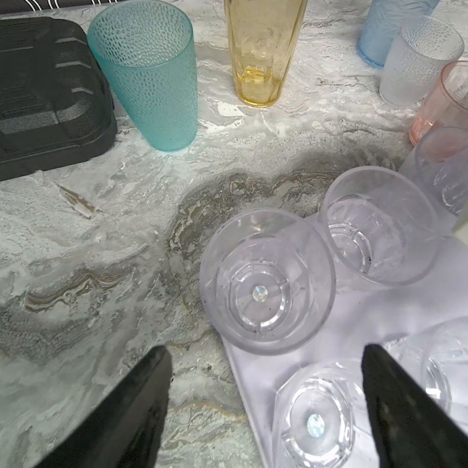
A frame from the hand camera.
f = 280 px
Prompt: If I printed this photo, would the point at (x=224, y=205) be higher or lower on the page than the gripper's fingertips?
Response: higher

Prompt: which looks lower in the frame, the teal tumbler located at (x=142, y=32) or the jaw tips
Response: the jaw tips

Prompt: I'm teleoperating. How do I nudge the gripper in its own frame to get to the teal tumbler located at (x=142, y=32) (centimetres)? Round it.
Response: left: 11 centimetres; up: 10 centimetres; forward: 23 centimetres

